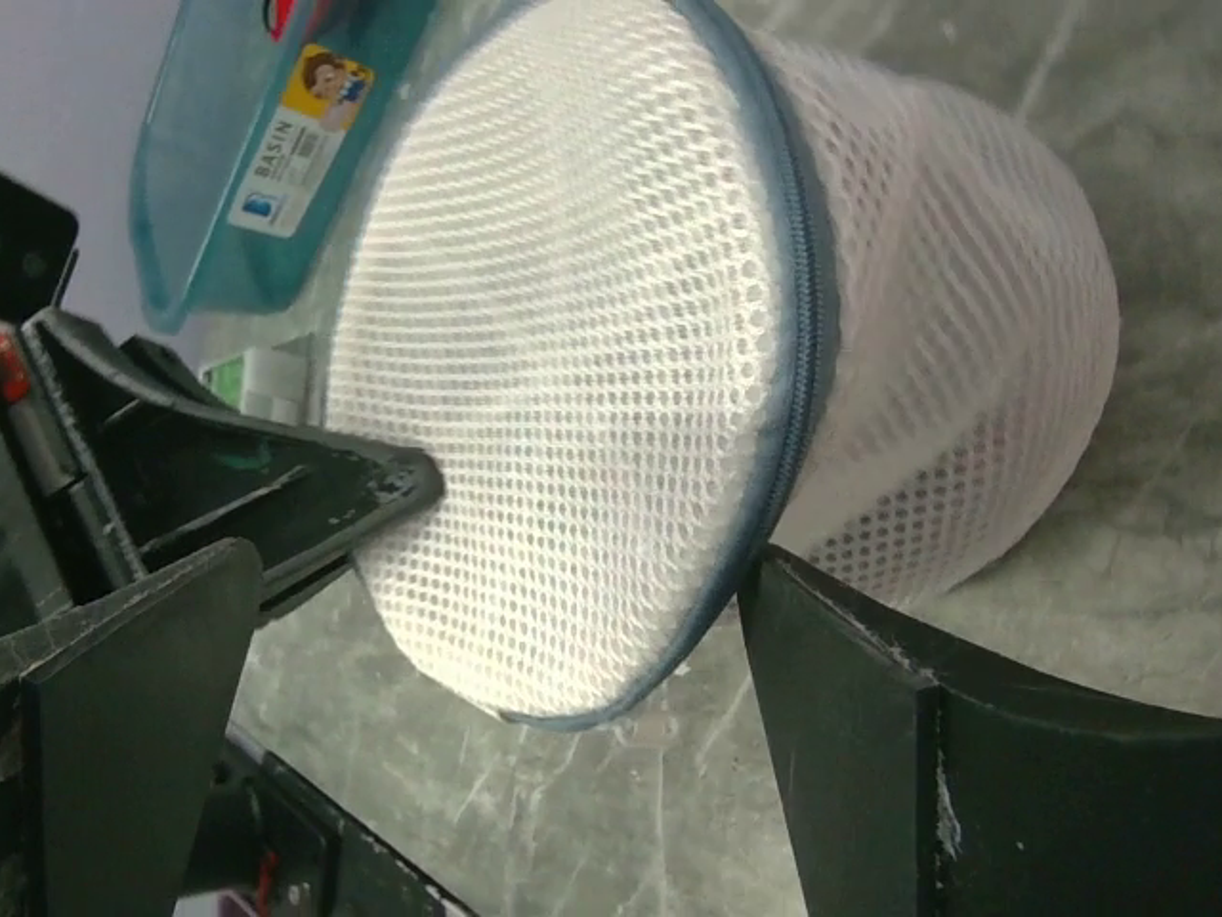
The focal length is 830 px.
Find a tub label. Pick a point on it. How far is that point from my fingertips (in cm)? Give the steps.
Where the fingertips would meet: pixel (498, 559), depth ≈ 14.9 cm
Tub label: pixel (333, 81), depth ≈ 49.2 cm
Forward = object depth - fingertip depth = 49.2 - 14.9 = 34.3 cm
Right of the fingertips ≈ -11.2 cm
Down from the fingertips ≈ -24.2 cm
Straight-line distance = sqrt(forward^2 + right^2 + down^2) = sqrt(34.3^2 + (-11.2)^2 + (-24.2)^2) = 43.4 cm
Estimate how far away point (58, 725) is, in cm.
8.6
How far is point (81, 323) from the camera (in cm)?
23.4
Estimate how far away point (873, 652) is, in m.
0.091
